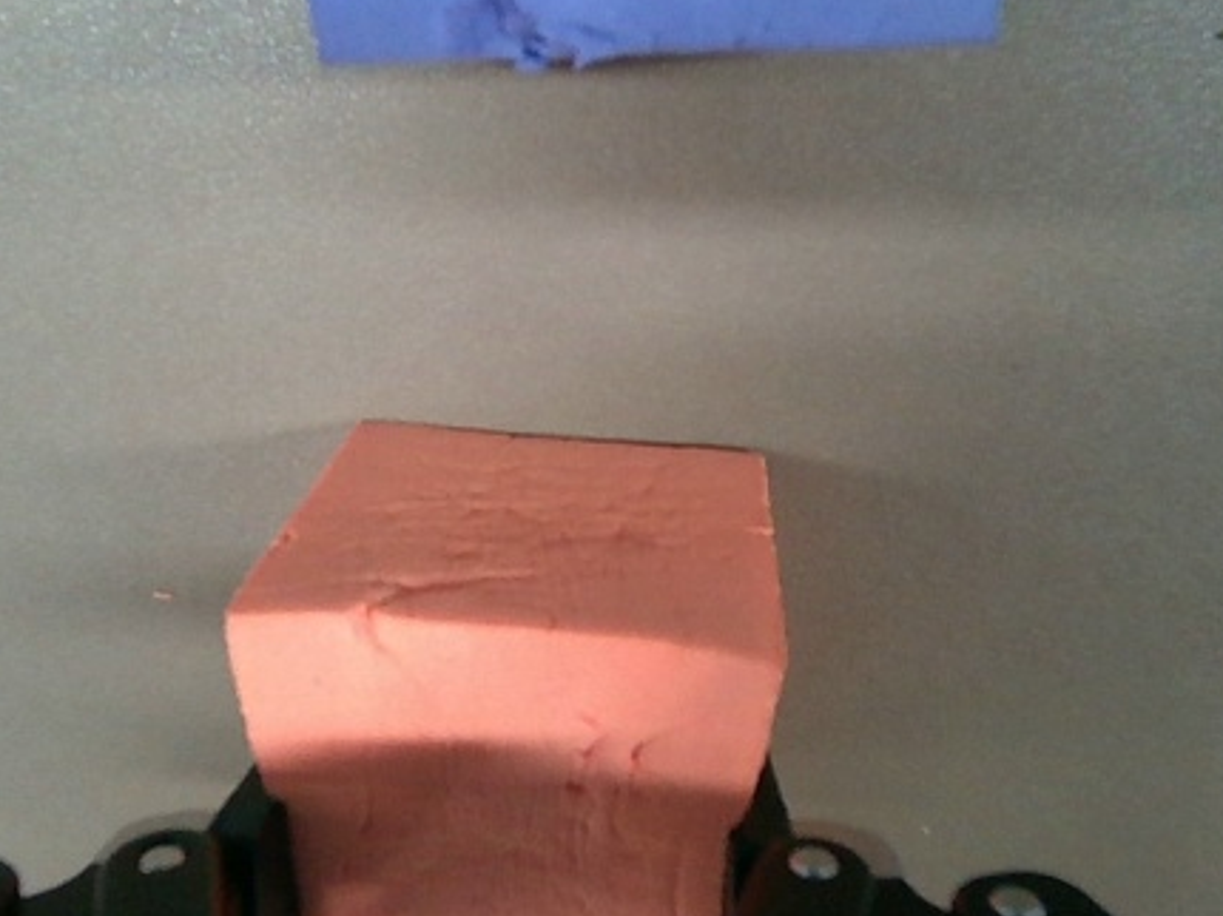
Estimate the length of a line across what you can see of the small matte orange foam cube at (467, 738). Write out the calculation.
Physical size ≈ 6.0 cm
Endpoints: (246, 721), (764, 762)
Apparent size = √((764 − 246)² + (762 − 721)²) = 520 px
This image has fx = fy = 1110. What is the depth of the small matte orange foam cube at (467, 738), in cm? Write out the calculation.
Distance = focal length × physical size ÷ apparent size = 1110 × 6.0 ÷ 520 = 12.8 cm
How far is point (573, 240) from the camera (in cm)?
16.3
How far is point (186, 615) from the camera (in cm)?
18.5
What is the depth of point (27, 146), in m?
0.16
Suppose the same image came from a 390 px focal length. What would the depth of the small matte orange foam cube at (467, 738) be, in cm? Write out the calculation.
Distance = focal length × physical size ÷ apparent size = 390 × 6.0 ÷ 520 = 4.5 cm
